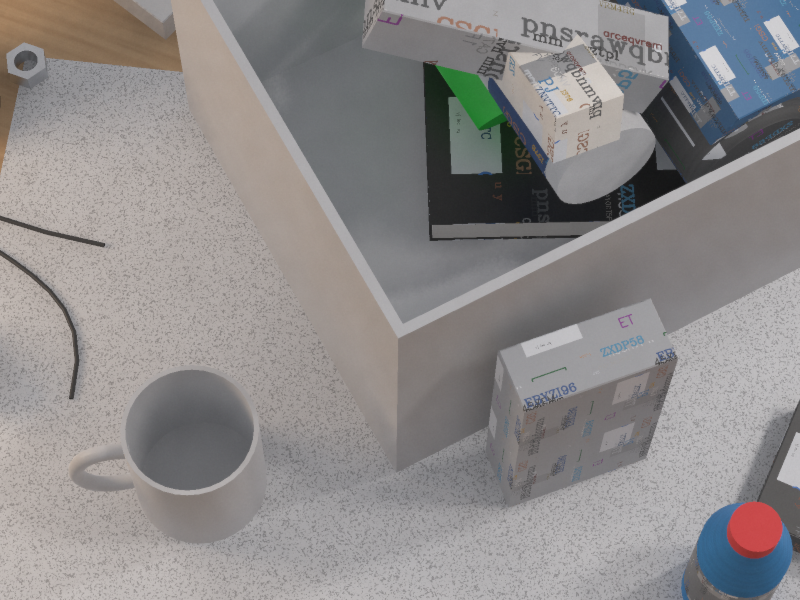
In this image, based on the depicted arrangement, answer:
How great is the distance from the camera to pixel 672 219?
48.97 inches

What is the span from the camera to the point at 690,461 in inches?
54.78

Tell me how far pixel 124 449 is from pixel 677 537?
13.89 inches

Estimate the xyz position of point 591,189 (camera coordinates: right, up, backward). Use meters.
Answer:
(0.119, 0.069, -1.349)

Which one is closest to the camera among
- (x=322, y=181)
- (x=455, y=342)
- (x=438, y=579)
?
(x=455, y=342)

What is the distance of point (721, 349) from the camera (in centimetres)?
142.3

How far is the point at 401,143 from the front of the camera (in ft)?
4.856

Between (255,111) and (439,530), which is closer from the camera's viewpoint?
(255,111)

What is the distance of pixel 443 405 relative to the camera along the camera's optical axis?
4.333 ft

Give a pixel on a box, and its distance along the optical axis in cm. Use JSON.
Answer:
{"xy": [578, 401], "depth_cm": 124.1}

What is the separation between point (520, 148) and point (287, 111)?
165 millimetres

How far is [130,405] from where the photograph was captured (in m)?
1.304

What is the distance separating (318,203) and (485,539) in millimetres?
272

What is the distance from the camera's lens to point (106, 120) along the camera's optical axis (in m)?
1.489

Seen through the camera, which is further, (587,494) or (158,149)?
(158,149)

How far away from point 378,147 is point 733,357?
0.913 feet

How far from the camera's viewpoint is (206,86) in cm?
138.8

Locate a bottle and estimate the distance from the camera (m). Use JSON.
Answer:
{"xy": [738, 555], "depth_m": 1.253}

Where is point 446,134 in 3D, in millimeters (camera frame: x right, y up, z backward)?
(31, 111, -1455)
